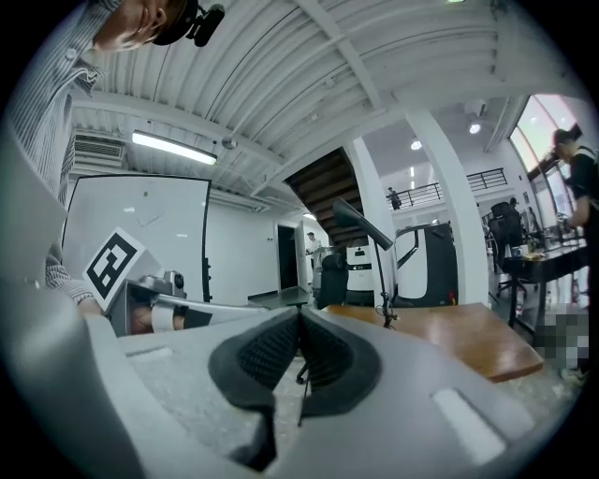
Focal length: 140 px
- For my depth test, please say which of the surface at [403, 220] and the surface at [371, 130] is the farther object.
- the surface at [403, 220]
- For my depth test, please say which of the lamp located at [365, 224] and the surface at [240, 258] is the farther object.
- the surface at [240, 258]
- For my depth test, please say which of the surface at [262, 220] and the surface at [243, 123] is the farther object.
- the surface at [262, 220]
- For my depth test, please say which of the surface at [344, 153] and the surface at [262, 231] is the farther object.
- the surface at [262, 231]
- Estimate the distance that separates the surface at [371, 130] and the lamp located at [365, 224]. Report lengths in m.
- 1.75 m
